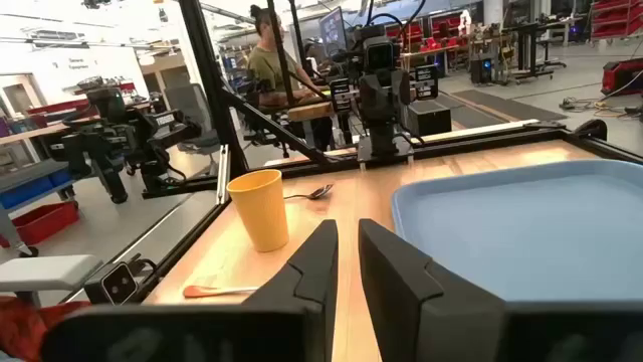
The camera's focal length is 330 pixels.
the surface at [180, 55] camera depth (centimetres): 472.7
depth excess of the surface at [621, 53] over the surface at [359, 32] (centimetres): 389.0
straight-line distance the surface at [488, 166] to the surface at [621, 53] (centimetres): 573.3
